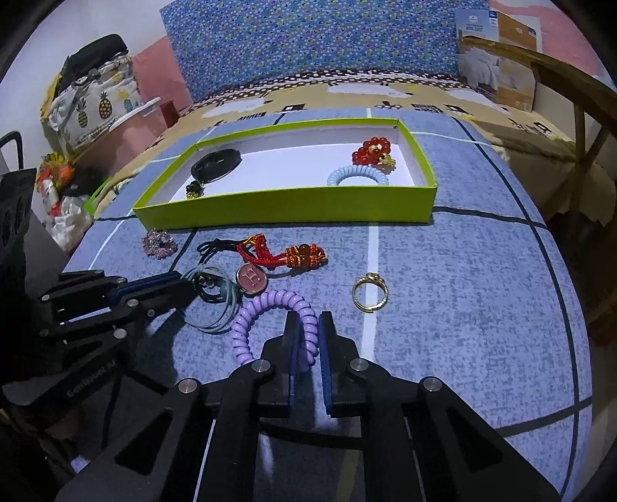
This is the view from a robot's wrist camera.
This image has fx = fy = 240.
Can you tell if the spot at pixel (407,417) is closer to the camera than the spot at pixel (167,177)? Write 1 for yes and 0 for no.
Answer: 1
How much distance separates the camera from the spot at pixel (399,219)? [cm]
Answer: 16 centimeters
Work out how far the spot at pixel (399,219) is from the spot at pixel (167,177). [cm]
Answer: 26 centimeters
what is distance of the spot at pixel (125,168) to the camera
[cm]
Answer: 62 centimeters
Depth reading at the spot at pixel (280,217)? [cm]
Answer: 18 centimeters
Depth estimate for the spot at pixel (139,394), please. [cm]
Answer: 11 centimeters
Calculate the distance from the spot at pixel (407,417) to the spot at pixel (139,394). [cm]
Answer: 15 centimeters
